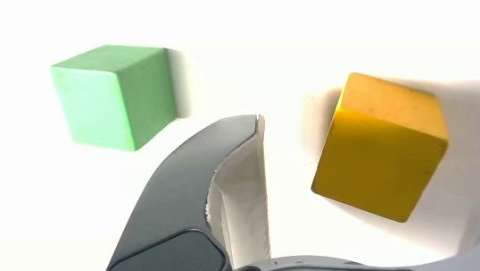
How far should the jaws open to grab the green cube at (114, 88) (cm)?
~5.3 centimeters
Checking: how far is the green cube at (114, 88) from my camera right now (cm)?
~15.1 centimeters
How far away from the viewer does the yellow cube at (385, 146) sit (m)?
~0.121 meters
